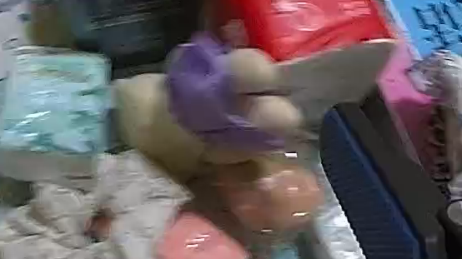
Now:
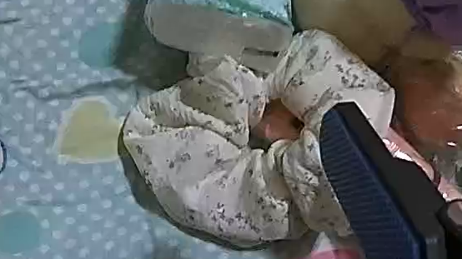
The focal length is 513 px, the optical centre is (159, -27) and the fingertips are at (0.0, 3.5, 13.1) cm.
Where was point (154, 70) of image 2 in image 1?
[12, 192]
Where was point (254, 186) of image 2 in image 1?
out of view
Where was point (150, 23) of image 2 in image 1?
out of view
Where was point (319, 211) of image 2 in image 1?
out of view
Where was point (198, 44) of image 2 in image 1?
[30, 175]
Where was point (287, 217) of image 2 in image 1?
out of view
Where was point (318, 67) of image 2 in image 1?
[124, 184]
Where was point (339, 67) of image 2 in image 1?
[143, 182]
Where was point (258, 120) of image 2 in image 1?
[88, 225]
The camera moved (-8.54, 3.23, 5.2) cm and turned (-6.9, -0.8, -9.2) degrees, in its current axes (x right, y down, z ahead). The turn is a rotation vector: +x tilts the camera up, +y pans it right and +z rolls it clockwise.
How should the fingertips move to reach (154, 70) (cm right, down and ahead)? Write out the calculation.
Match in image 1: (12, 192)
Lens distortion: too large to triangulate
Depth ≈ 20.2 cm
Right of the camera = (x − centre x) × depth ÷ focal length = (154 − 159) × 20.2 ÷ 513 = -0.2 cm
Down from the camera = (y − centre y) × depth ÷ focal length = (70 − (-27)) × 20.2 ÷ 513 = 3.8 cm
From the fingertips = (right, down, depth) − fingertips = (-0.2, 3.8, 20.2) − (0.0, 3.5, 13.1) = (-0.2, 0.3, 7.1) cm
Is that point where the fingertips would close? no
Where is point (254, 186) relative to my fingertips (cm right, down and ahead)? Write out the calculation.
Match in image 1: out of view, so can't triangulate
Depth ≈ 16.0 cm
Right of the camera ≈ 3.2 cm
Down from the camera ≈ 7.2 cm
From the fingertips = (right, down, depth) − fingertips = (3.2, 7.2, 16.0) − (0.0, 3.5, 13.1) = (3.2, 3.7, 2.9) cm
Is that point where the fingertips would close? no
